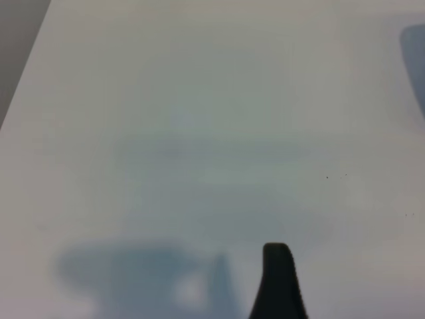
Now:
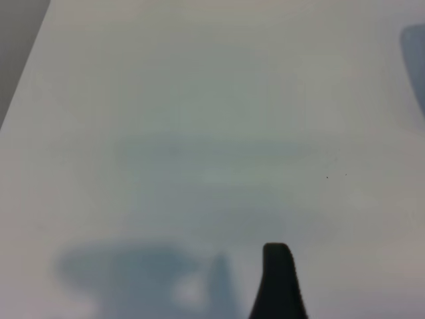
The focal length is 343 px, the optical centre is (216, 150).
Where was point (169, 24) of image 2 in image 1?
[169, 25]
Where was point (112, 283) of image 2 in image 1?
[112, 283]
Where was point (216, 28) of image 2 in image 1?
[216, 29]
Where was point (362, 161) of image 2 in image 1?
[361, 162]
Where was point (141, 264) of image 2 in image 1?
[141, 265]
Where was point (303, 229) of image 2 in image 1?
[302, 230]
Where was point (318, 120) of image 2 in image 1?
[318, 121]
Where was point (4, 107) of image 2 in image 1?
[5, 107]
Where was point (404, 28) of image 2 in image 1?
[404, 29]
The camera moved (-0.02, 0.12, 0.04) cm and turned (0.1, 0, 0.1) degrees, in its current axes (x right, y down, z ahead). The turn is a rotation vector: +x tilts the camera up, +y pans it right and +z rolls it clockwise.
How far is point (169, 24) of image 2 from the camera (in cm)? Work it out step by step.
In image 1: (169, 25)
Lens distortion: small
With the camera's turn undone = (169, 25) rotated by (-0.1, 0, -0.1) degrees = (169, 26)
Parallax in y = 26 - 24 = 2 px, too small to triangulate
Depth ≈ 38.5 cm
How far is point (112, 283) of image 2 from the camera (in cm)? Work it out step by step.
In image 1: (112, 283)
Lens distortion: small
With the camera's turn undone = (112, 283) rotated by (-0.1, 0, -0.1) degrees = (112, 284)
Parallax in y = 284 - 283 = 1 px, too small to triangulate
Depth ≈ 24.0 cm
